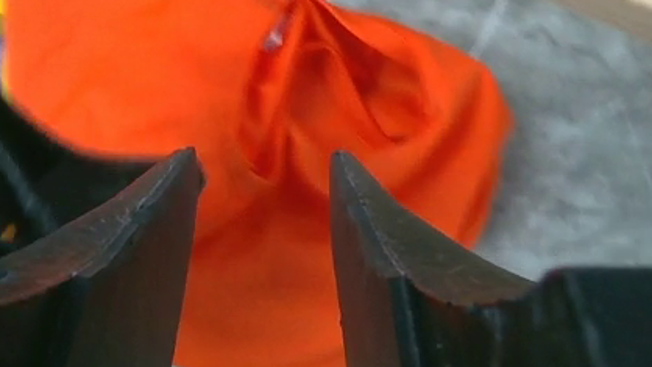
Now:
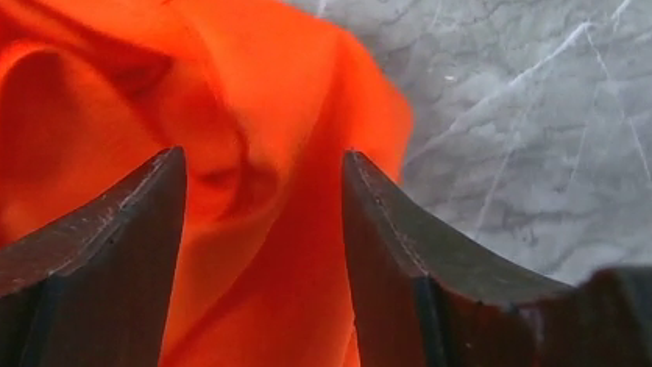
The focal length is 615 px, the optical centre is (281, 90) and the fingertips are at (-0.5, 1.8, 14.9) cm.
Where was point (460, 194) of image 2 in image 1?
[533, 188]
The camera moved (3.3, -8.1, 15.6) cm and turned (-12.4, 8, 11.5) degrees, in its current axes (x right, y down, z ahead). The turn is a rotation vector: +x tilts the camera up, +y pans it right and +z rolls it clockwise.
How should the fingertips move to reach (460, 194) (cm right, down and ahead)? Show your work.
Same point in image 1: (533, 188)
Lens distortion: small
Without the rotation = (533, 188) rotated by (12.4, -8, -11.5) degrees = (438, 12)
Parallax in y = 12 - 194 = -182 px
Pixels from centre = 12 - 90 = -78 px
Depth = (focal length · move down - pixels from centre · move ahead) / parallax = (615 · (-8.1) - (-78) · 15.6) / (-182) = (-4981.5 - (-1216.8)) / (-182) = -3764.7 / (-182) = 20.7 cm
Right of the camera = (x - centre x) · depth / focal length = (460 - 281) · 20.7 / 615 = 6.0 cm
Down from the camera = (y - centre y) · depth / focal length = (194 - 90) · 20.7 / 615 = 3.5 cm
From the fingertips = (right, down, depth) - fingertips = (6.0, 3.5, 20.7) - (-0.5, 1.8, 14.9) = (6.5, 1.7, 5.8) cm
Between the fingers? no
